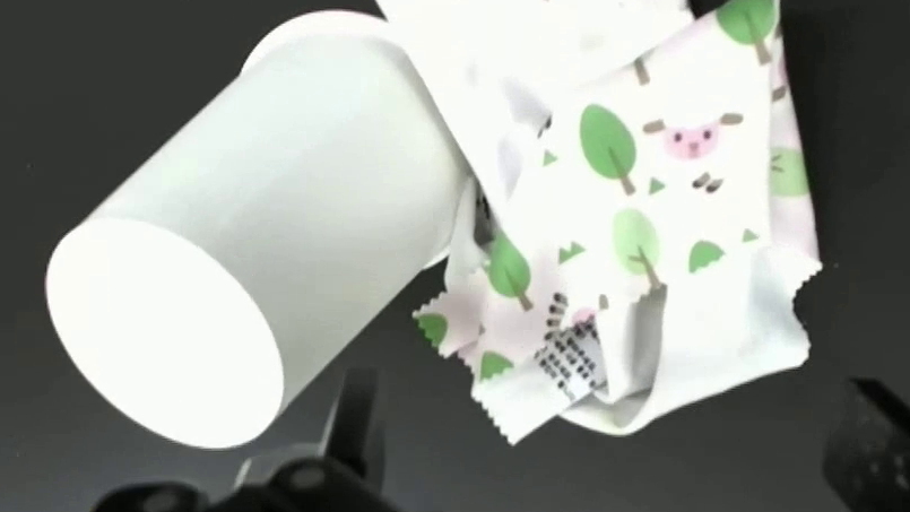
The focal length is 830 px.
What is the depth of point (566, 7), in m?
0.220
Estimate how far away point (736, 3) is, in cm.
19.4
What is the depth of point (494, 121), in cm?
23.8
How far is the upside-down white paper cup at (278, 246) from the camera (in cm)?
21.2
